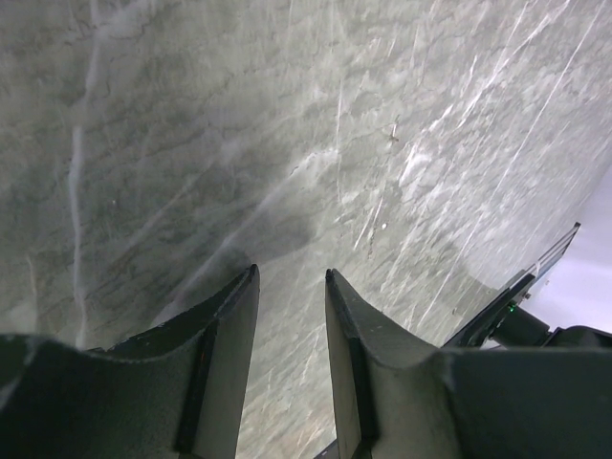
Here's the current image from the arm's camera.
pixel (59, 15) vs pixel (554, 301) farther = pixel (554, 301)
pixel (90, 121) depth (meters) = 0.086
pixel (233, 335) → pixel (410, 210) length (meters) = 0.141
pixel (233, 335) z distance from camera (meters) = 0.106
